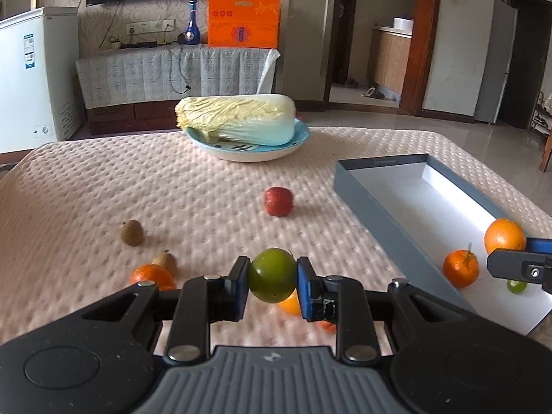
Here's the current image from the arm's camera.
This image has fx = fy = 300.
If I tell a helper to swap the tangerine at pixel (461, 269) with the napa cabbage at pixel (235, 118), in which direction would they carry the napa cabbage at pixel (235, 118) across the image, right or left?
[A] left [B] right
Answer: [B] right
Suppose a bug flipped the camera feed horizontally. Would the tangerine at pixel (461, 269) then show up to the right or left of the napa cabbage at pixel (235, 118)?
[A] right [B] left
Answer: [B] left
